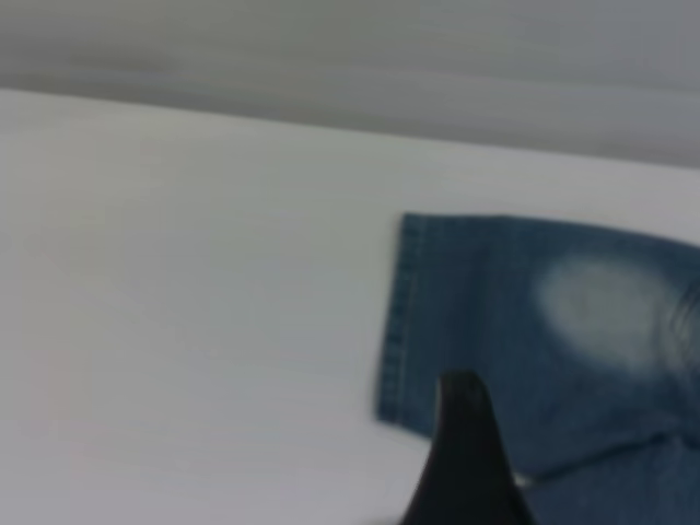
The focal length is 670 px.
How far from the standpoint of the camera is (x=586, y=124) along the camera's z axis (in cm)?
68.7

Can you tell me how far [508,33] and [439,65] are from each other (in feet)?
0.22

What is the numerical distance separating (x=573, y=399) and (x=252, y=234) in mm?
288

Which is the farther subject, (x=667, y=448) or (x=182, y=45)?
(x=182, y=45)

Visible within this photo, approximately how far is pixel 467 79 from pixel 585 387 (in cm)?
30.8

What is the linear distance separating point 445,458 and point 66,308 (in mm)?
474

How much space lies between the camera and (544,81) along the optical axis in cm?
64.1

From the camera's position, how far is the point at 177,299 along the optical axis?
1.726 ft

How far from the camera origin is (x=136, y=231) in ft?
1.81

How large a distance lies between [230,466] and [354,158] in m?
0.29

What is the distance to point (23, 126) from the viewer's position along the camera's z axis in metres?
0.58

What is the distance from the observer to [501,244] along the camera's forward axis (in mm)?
579

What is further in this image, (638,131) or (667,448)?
(638,131)

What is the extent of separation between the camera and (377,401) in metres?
0.51

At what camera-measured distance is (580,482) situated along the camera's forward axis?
1.512 ft

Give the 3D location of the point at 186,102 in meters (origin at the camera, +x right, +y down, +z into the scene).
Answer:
(-0.172, -0.169, 0.679)

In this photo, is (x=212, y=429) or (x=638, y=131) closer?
(x=212, y=429)

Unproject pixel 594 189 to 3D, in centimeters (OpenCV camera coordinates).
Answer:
(22.4, -7.6, 63.6)

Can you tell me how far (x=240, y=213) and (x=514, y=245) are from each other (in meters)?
0.24

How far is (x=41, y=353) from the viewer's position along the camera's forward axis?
48.8 cm

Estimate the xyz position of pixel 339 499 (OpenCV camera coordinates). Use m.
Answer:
(-0.012, 0.160, 0.468)
